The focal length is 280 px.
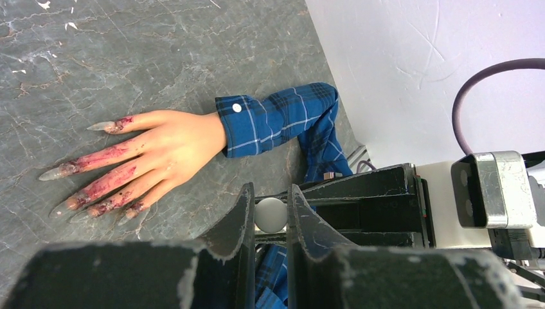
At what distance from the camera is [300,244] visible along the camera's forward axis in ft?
0.239

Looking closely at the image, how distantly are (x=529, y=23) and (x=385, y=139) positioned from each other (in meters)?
0.372

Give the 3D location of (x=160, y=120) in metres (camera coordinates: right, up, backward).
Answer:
(-0.130, 0.039, -0.308)

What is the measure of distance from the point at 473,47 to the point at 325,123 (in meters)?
0.382

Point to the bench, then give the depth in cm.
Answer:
(128,58), 32.3 cm

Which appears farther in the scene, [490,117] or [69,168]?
[490,117]

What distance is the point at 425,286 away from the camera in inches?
1.25

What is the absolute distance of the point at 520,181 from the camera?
0.147 metres

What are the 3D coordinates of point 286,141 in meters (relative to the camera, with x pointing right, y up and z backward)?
(0.016, 0.023, -0.489)

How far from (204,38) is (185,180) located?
231 millimetres

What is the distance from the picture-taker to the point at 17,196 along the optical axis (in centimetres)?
22.6

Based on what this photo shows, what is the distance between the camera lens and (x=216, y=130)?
1.130 ft

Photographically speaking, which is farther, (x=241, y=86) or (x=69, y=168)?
(x=241, y=86)

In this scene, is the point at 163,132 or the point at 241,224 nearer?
the point at 241,224

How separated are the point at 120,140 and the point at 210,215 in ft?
0.464

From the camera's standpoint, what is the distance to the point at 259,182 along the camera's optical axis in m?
0.446

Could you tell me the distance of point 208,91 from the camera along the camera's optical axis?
0.406m

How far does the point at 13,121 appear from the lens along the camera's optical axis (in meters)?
0.234
